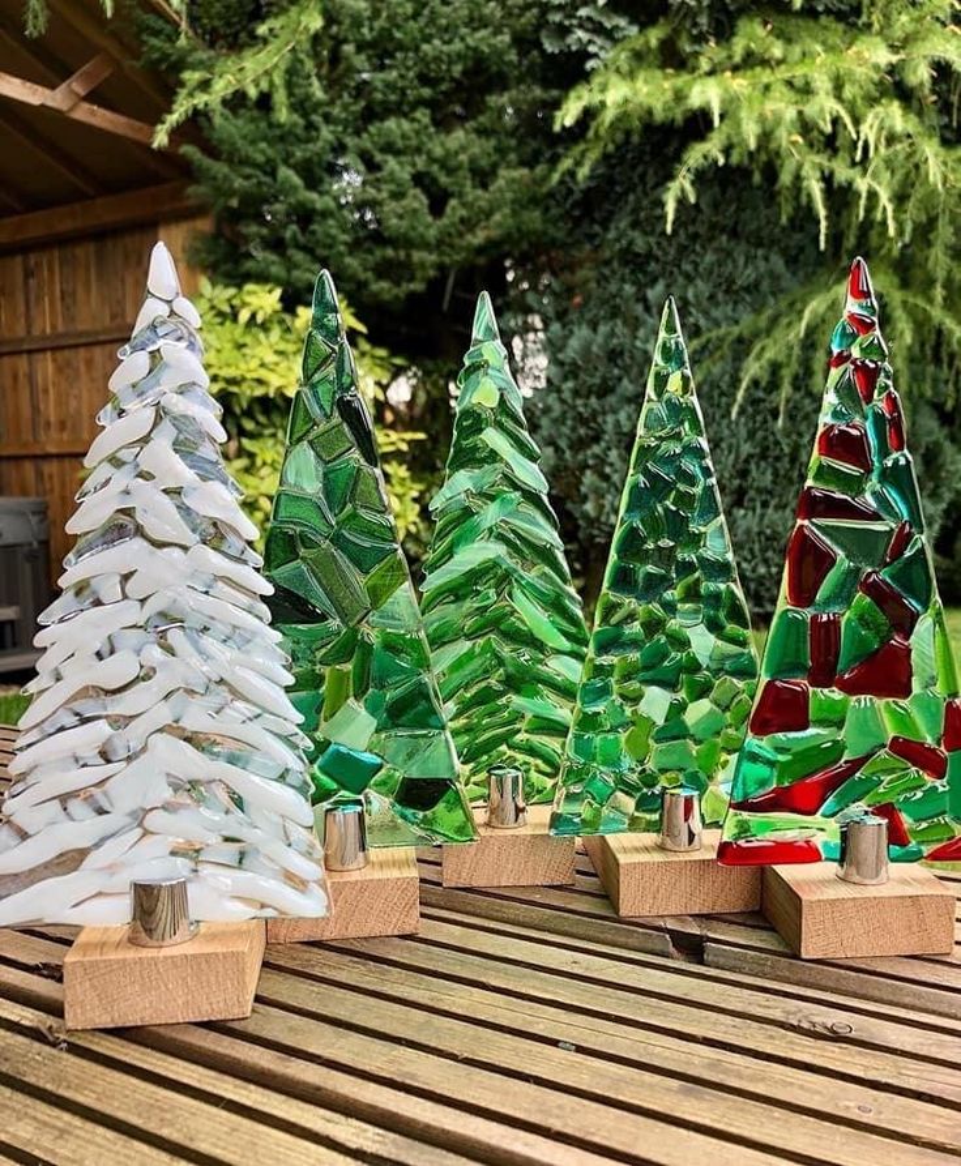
### Estimate the physical length of the red glass shard at 806,790 from the picture.
a. 0.036 meters
b. 0.055 meters
c. 0.024 meters
b

### I need the length of the wooden base block at 161,977.
a. 0.064 meters
b. 0.046 meters
a

### Compute the depth of the red glass shard at 806,790 in camera coordinates.
a. 0.552 meters
b. 1.209 meters
a

### The red glass shard at 806,790: how wide?
a. 0.014 meters
b. 0.024 meters
a

### how far away is the red glass shard at 806,790 from the wooden base block at 161,977
a. 0.043 meters
b. 0.076 meters
c. 0.239 meters
d. 0.135 meters
c

